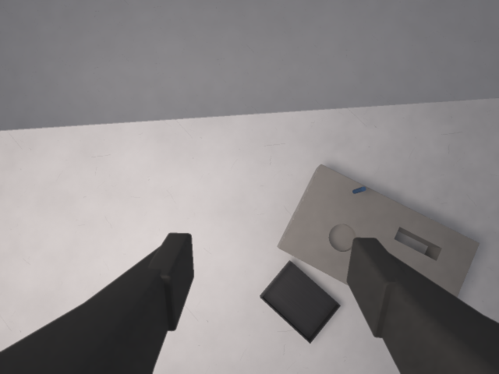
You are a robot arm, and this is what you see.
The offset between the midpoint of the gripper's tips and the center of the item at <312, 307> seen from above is 3.6 in.
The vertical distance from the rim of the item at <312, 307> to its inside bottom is 0.3 in.
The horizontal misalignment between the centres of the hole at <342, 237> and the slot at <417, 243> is 3.4 in.
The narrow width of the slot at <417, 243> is 0.6 in.
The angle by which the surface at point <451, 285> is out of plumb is 90 degrees.
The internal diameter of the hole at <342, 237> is 1.3 in.
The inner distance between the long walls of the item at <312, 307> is 2.1 in.
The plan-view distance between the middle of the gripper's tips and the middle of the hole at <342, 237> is 3.8 in.
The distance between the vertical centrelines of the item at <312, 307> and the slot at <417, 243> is 6.0 in.
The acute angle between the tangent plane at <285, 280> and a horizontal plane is 0 degrees.
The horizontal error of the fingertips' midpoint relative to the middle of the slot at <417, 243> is 7.2 in.
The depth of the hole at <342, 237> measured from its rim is 0.3 in.
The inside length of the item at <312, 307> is 2.9 in.
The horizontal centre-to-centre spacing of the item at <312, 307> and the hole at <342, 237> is 3.6 in.
